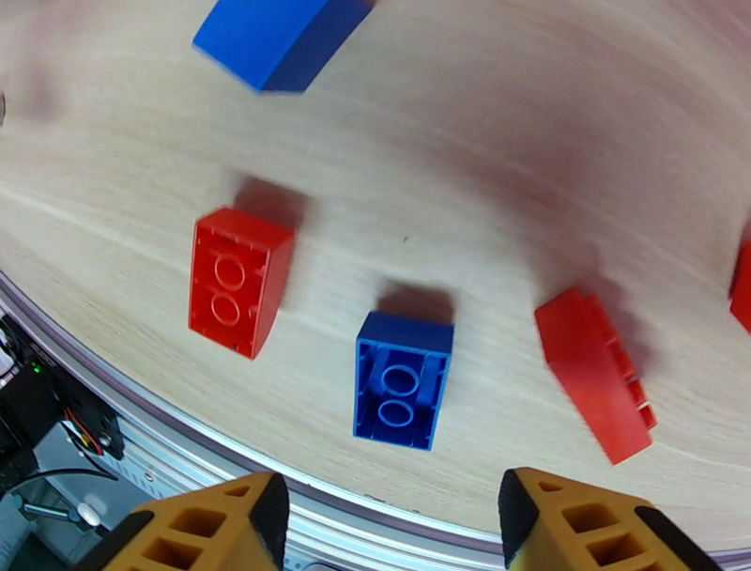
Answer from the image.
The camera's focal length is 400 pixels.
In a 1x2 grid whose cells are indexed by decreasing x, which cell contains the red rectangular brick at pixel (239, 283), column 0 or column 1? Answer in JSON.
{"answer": "column 1"}
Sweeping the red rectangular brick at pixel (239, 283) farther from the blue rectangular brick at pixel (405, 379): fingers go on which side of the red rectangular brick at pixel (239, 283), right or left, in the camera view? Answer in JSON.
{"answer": "right"}
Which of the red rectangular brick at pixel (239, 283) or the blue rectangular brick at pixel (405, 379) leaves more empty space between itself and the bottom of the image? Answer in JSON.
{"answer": "the red rectangular brick"}
